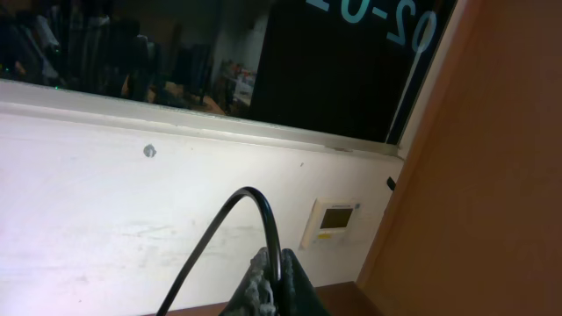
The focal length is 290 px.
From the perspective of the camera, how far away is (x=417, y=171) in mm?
694

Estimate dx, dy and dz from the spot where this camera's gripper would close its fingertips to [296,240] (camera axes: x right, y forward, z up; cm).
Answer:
(4.0, 54.6, -15.0)

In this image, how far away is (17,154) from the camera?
357 millimetres

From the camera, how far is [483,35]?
0.59 m

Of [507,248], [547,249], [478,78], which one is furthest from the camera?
[478,78]

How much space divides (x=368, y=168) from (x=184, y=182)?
40.9cm

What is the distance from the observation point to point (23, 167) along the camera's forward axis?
1.197 ft

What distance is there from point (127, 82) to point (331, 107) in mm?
386

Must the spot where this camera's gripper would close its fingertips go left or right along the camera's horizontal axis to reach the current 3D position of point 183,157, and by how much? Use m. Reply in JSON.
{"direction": "left", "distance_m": 0.151}

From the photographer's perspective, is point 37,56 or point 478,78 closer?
point 37,56

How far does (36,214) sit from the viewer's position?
15.42 inches

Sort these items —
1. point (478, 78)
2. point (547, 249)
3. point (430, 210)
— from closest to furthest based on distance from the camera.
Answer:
1. point (547, 249)
2. point (478, 78)
3. point (430, 210)

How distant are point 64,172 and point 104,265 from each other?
17.4 centimetres

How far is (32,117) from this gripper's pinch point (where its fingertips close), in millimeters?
411

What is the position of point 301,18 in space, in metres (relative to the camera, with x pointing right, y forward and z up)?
(0.041, 0.505, 0.248)

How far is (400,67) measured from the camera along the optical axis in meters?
0.65

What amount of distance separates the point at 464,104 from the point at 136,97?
646 mm

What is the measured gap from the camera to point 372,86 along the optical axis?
0.64m

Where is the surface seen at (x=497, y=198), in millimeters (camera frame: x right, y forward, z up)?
(421, 542, -78)

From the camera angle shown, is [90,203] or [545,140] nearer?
[90,203]

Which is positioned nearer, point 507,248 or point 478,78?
point 507,248

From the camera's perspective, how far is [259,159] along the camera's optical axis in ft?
1.70

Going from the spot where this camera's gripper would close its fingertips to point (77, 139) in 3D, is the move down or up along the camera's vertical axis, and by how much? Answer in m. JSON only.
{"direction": "up", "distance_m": 0.060}

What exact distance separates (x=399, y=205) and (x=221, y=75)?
542 mm

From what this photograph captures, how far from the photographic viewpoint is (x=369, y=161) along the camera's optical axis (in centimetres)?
65.0

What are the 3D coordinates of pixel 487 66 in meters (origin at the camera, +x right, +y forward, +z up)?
(0.427, 0.576, 0.188)

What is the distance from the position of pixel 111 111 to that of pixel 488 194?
0.68m
